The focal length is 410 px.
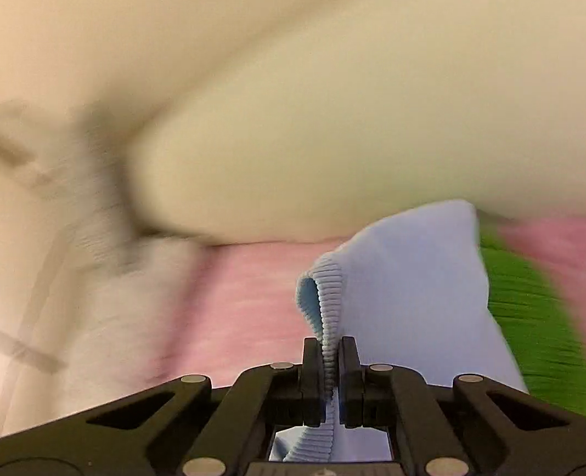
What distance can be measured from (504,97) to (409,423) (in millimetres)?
383

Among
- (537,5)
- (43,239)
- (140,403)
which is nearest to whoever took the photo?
(140,403)

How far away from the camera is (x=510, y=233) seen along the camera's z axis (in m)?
0.41

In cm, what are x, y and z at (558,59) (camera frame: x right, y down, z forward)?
(24.3, -17.3, 29.7)

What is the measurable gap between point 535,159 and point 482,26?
147mm

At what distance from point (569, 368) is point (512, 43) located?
306mm

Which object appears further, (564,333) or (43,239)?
(43,239)

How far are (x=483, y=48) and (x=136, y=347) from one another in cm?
79.7

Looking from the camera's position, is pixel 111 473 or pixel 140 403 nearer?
pixel 111 473

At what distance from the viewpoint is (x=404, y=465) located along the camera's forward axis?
5.8 centimetres

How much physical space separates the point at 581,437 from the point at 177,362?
0.82 metres

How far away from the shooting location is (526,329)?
30.2 cm

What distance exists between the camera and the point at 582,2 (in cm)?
24.4

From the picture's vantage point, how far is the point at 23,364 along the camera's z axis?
140.0cm

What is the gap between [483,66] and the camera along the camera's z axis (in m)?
0.35

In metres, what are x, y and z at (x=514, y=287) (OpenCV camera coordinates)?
(0.197, 0.043, 0.324)

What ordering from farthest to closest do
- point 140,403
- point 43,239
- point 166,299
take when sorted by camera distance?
point 43,239, point 166,299, point 140,403

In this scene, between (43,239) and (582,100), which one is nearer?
(582,100)

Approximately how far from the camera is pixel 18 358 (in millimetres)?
1391

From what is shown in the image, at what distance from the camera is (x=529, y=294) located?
1.045 ft

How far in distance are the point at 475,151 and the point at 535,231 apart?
0.11 m

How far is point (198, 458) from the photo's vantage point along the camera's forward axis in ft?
0.20

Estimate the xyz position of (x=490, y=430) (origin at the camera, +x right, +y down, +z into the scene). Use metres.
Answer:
(0.036, 0.036, 0.063)
